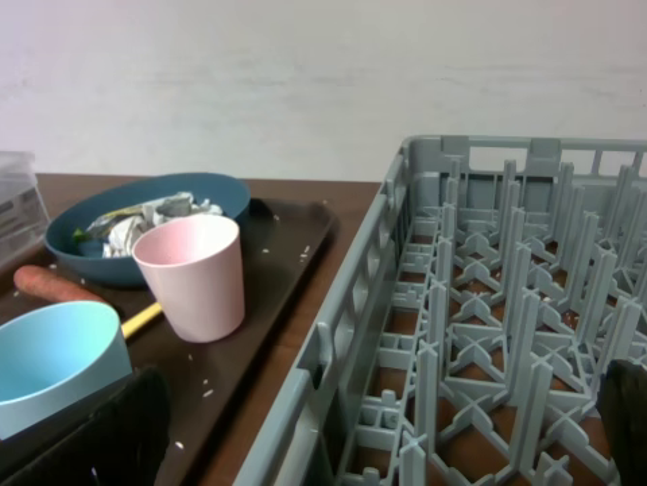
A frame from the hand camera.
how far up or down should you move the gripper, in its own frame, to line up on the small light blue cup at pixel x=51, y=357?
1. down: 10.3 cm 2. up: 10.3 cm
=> 1.
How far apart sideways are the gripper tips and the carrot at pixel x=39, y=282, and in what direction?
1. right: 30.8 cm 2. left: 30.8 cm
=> 2.
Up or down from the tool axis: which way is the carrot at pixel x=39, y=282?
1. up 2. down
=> 2.
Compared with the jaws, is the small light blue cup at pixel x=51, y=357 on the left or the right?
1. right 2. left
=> 2.
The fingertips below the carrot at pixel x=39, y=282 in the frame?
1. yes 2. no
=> 1.
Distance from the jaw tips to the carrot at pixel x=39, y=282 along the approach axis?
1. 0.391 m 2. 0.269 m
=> 2.
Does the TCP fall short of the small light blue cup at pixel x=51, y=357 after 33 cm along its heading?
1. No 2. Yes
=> 1.
